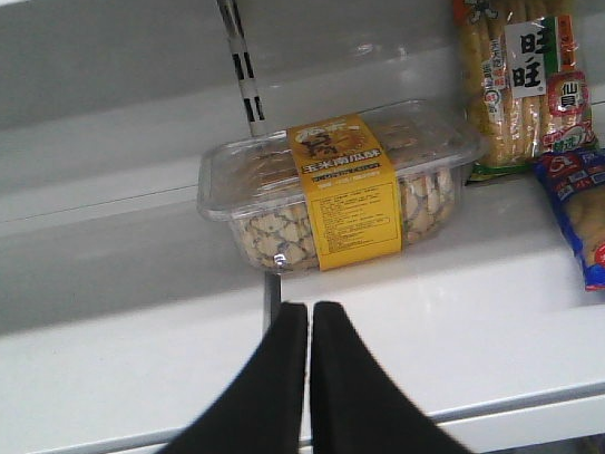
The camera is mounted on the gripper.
Check whether the distance from the camera to point (27,312) exceeds 30 centimeters. yes
please estimate depth for the white shelf near (122,344) 44.7 centimeters
Q: distance between the white shelf near (122,344) and point (366,360)? 39.5 centimeters
Tell me the distance from the viewpoint to point (528,314). 38.3 centimeters
Guess how far point (366,360) is from the lens. 9.1 centimeters
Estimate how far from the lens point (374,150) is. 44.8 centimeters
What's the z-distance of point (236,164) from the camera? 50.0 centimeters
Which is closer: point (351,314), point (93,174)? point (351,314)
